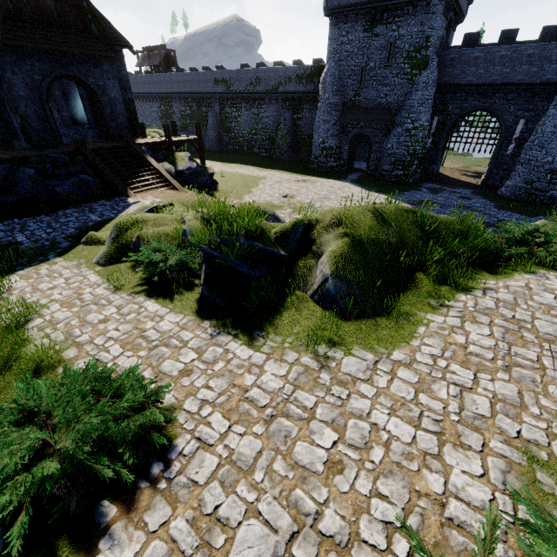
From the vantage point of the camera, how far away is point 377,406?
13.5ft

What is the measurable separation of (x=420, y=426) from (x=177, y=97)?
54.5 m

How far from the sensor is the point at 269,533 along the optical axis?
291cm

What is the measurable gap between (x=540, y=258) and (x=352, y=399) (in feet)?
26.6

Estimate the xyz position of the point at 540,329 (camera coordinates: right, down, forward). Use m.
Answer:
(4.97, 0.96, 5.27)

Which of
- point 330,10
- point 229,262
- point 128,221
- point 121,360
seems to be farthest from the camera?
point 330,10

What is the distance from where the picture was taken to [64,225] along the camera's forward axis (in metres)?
11.9

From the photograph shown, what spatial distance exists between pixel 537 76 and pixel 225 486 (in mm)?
35044

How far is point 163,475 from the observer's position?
343cm

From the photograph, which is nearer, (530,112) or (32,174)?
(32,174)

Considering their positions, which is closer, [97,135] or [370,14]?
[97,135]

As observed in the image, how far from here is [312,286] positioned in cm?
655

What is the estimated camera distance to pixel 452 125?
29953 mm

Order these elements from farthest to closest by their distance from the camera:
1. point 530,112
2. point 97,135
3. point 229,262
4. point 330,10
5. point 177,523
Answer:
point 330,10, point 530,112, point 97,135, point 229,262, point 177,523

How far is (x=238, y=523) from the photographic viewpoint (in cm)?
298

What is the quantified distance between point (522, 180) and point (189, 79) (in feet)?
145

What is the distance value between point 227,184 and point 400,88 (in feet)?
60.9

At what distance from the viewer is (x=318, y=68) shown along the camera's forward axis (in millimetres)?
31438

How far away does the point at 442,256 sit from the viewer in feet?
23.1

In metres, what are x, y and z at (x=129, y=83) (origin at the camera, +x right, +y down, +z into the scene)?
(-11.87, -15.47, 22.16)

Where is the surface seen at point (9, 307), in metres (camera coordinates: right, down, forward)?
(-6.69, 0.72, 6.92)

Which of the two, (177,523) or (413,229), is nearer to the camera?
(177,523)

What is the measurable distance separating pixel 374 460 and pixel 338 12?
35.4 metres
